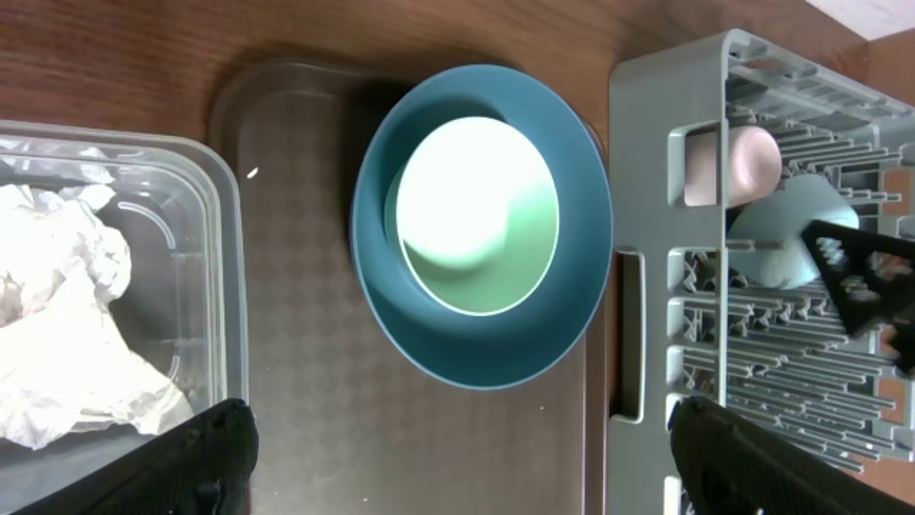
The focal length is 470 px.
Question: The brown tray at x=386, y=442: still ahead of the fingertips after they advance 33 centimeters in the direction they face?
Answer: No.

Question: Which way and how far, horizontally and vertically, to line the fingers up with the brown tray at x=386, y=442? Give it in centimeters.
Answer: 4.9 centimeters left; 17.2 centimeters down.

